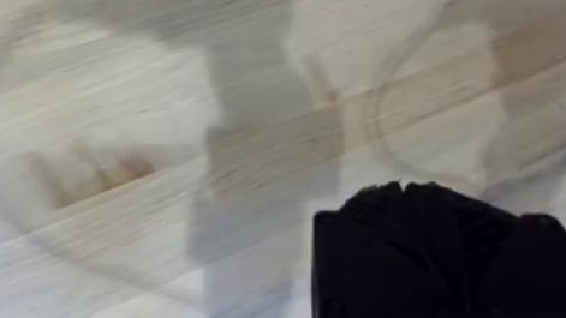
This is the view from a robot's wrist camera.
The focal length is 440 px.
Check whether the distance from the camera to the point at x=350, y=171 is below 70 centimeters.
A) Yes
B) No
A
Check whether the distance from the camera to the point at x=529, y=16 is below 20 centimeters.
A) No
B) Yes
A
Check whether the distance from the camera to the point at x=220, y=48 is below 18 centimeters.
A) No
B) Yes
A
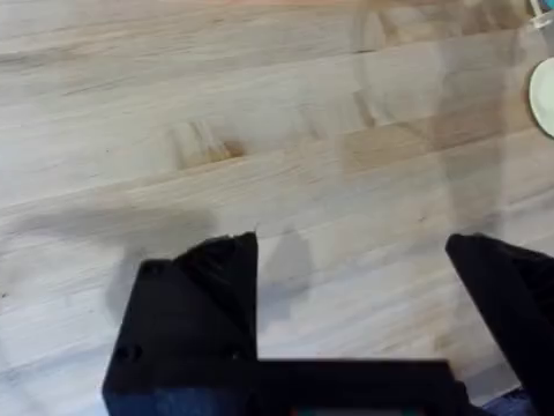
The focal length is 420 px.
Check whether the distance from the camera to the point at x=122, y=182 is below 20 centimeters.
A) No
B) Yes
A
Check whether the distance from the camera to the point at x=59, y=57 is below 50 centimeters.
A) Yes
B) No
A
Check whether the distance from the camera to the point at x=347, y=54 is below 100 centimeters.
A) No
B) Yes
B
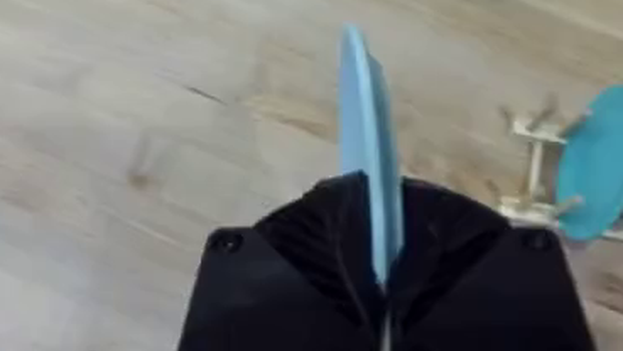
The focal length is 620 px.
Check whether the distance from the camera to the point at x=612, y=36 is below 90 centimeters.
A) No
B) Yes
B
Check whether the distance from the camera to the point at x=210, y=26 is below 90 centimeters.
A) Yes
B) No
A
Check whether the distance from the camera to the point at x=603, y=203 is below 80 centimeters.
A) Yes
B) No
A
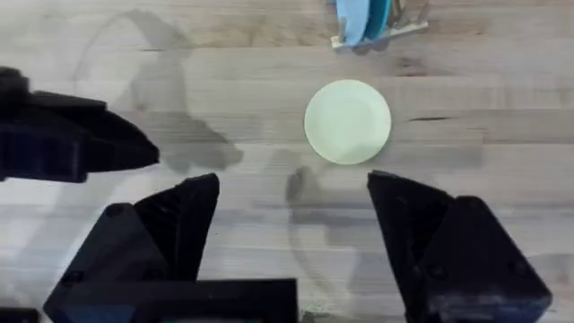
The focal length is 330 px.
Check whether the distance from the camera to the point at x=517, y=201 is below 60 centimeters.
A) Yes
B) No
A
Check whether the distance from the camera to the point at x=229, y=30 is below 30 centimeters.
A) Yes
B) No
B
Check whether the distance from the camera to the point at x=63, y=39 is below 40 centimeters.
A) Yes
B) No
B
